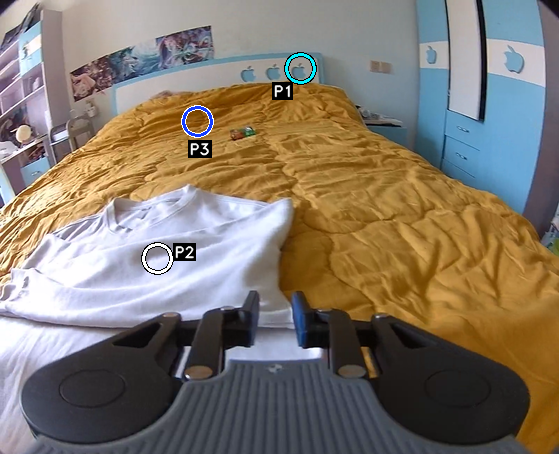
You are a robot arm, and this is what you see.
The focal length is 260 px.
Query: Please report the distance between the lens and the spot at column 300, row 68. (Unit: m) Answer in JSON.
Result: {"result_m": 1.54}
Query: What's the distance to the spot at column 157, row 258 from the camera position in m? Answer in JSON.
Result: {"result_m": 0.28}
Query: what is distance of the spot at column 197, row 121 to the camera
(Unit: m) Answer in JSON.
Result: {"result_m": 1.31}
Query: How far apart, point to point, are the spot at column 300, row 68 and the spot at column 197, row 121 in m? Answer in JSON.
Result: {"result_m": 0.83}
